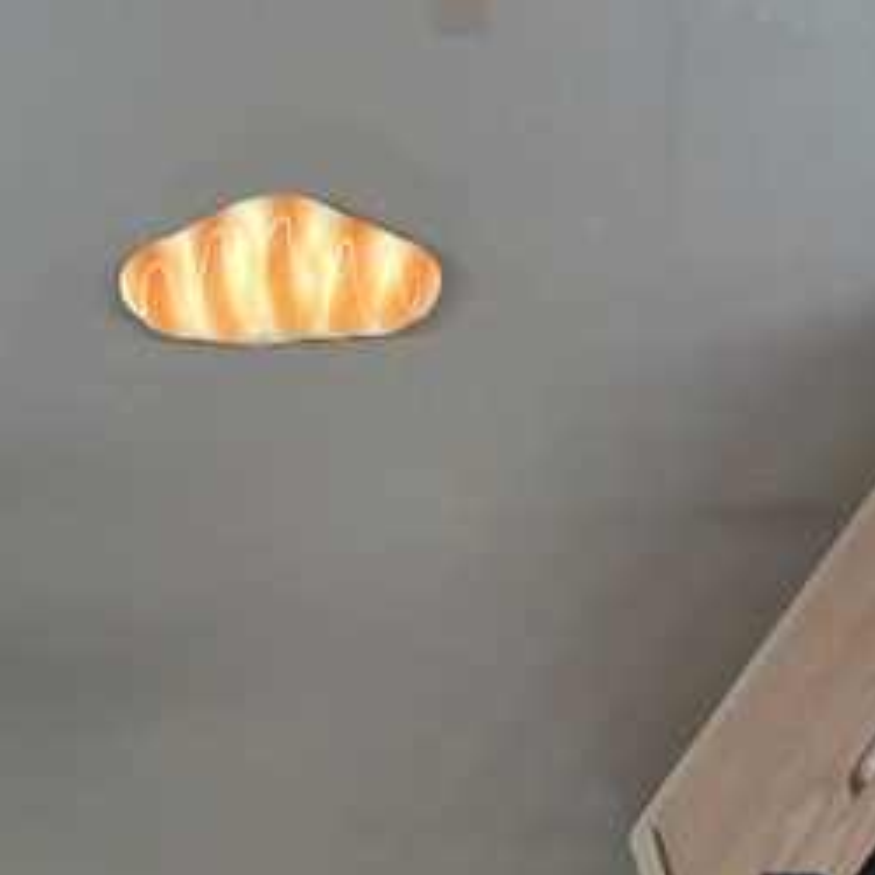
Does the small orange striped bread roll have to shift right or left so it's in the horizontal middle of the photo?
Right.

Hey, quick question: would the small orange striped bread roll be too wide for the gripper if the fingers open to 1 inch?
Yep.

